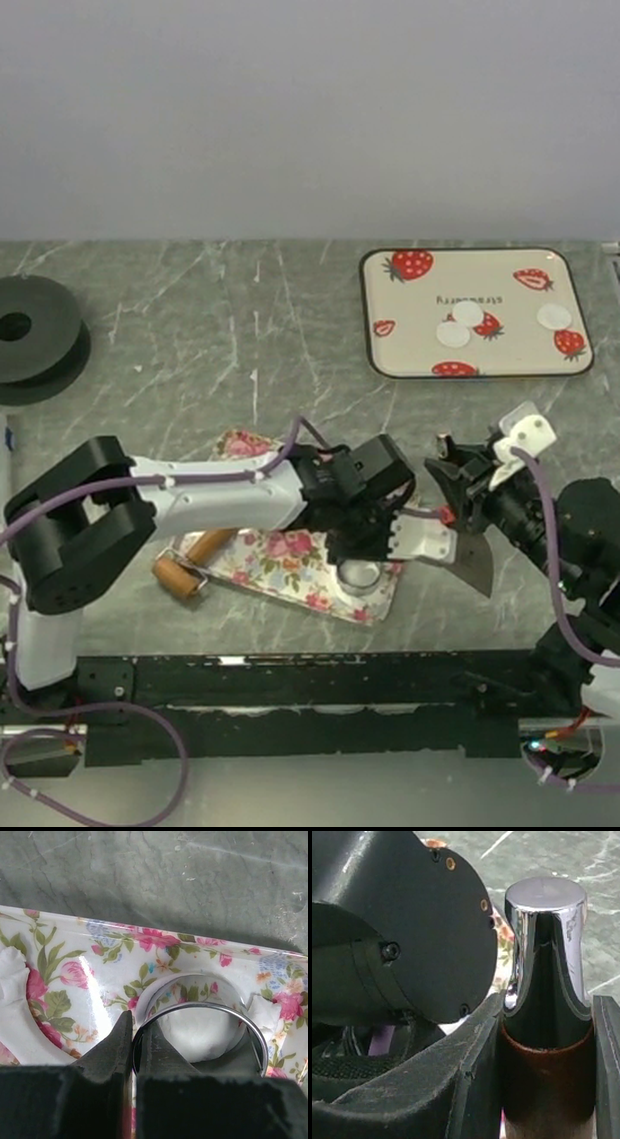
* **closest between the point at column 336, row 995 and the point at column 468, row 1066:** point at column 468, row 1066
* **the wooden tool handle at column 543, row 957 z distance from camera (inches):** 3.9
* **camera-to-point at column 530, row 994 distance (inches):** 4.2
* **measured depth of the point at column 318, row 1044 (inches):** 8.3
